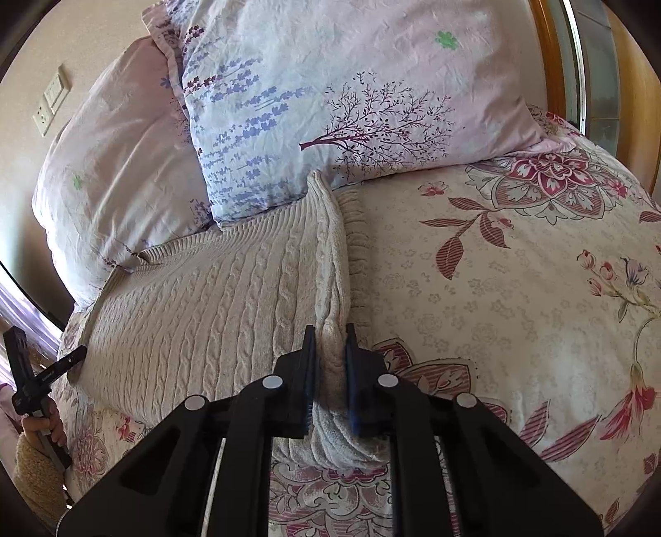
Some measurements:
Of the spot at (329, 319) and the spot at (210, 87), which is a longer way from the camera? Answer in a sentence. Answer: Of the spot at (329, 319) and the spot at (210, 87), the camera is farther from the spot at (210, 87).
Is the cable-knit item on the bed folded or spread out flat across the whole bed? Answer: Folded
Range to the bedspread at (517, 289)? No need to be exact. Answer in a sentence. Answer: The bedspread at (517, 289) has a depth from the camera of 12 cm.
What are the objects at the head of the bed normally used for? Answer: They are pillows, used to support the head while resting or sleeping.
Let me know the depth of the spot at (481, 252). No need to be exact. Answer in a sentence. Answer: The range from the camera to the spot at (481, 252) is 15 cm.
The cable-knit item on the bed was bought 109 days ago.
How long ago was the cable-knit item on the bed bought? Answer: 109 days ago
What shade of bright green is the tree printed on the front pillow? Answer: The tree on the front pillow isn't green; it is dark red or maroon.
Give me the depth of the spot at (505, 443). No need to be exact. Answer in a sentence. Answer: The spot at (505, 443) sits 4 cm from the camera.
